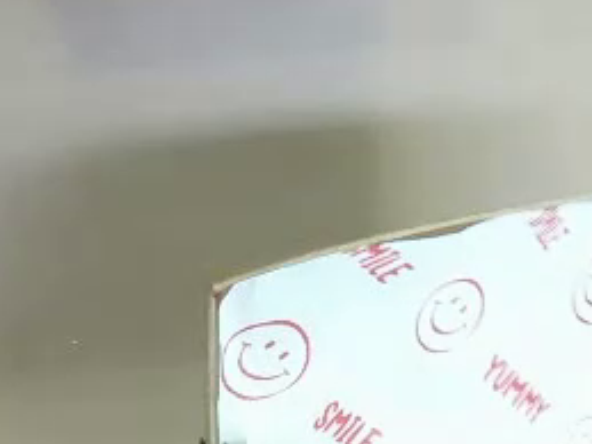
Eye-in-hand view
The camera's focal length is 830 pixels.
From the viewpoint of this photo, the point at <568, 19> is 275 mm away.
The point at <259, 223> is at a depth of 256 mm.
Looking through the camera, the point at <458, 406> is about 172 mm away.
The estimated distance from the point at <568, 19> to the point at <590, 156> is 50 mm.
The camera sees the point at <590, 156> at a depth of 289 mm.
